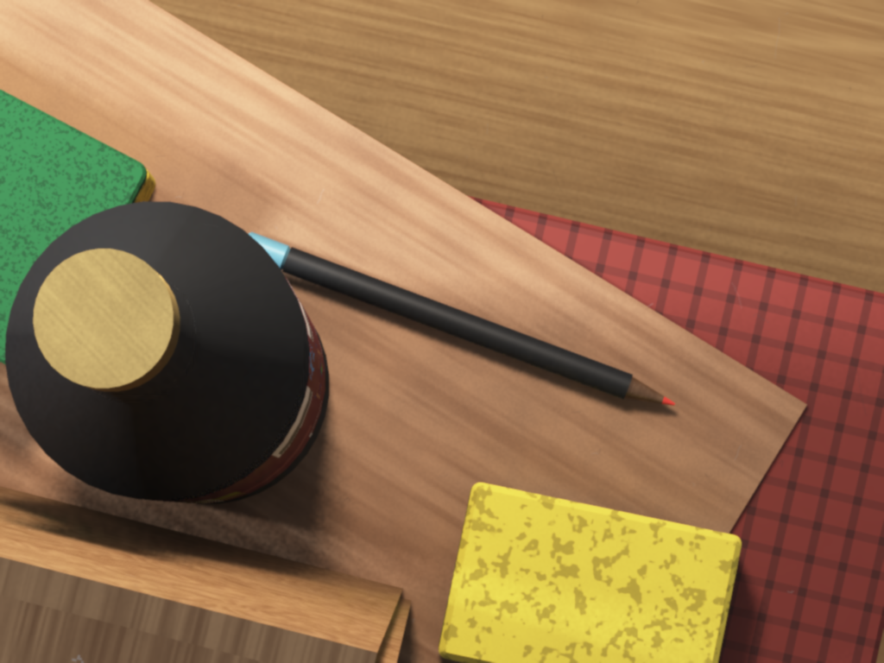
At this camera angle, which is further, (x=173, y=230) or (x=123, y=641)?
(x=173, y=230)

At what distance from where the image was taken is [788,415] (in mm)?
918

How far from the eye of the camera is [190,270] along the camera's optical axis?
2.277 ft

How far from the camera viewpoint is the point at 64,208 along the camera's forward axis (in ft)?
2.912

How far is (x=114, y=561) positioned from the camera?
564 mm

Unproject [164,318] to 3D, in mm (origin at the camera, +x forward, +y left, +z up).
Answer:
(618, 59, 3)

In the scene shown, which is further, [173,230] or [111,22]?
[111,22]

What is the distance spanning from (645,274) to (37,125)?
0.649 feet

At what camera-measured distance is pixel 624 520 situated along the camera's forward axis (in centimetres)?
89.0

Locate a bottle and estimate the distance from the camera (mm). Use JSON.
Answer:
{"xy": [166, 357], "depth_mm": 627}

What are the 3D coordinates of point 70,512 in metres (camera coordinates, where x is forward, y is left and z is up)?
(0.824, 0.106, -0.052)

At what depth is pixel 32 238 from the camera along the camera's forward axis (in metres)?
0.887

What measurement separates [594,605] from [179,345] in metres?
0.277

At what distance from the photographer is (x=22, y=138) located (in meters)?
0.889

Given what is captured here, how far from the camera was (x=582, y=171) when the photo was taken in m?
1.746

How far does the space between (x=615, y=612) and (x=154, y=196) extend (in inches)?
7.78

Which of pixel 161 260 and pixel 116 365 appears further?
pixel 161 260

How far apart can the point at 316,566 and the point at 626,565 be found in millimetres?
99
